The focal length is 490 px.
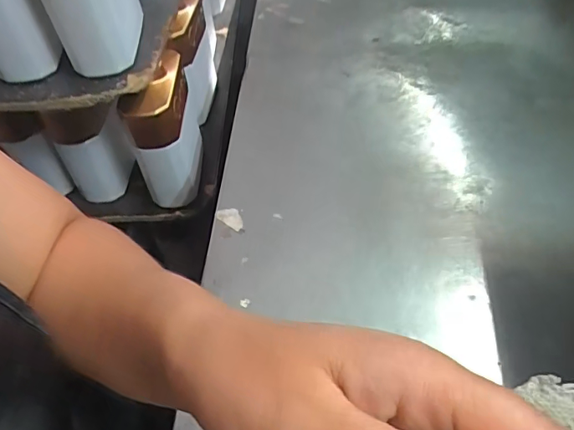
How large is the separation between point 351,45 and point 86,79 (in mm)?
277

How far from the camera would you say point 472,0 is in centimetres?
46.5

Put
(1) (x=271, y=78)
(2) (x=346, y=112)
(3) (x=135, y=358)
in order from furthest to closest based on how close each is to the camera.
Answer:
(1) (x=271, y=78), (2) (x=346, y=112), (3) (x=135, y=358)

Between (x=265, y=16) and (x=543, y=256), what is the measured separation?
35.9cm

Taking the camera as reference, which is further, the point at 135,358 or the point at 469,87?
the point at 469,87

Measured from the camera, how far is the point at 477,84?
0.415m

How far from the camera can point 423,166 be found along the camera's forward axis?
0.399 meters

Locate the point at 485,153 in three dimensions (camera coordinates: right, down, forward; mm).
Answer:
(165, -51, 404)

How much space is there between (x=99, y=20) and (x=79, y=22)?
1.5 centimetres

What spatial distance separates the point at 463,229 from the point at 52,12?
0.355 meters

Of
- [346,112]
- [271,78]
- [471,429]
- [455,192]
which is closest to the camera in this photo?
[471,429]

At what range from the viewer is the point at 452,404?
0.429ft

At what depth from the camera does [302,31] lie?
46.9 centimetres

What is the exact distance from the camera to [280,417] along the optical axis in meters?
0.132

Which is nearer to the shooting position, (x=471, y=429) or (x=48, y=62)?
(x=471, y=429)

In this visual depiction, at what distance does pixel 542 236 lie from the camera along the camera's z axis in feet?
1.206

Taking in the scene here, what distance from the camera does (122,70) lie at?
406mm

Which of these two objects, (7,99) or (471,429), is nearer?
(471,429)

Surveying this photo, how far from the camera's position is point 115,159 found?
54.3cm

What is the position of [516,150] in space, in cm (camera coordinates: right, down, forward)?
(18.9, -5.3, 40.0)

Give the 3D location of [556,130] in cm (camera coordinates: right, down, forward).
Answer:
(22.4, -7.0, 40.4)

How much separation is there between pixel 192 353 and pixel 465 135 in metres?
0.336

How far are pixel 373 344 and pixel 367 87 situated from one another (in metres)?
0.342
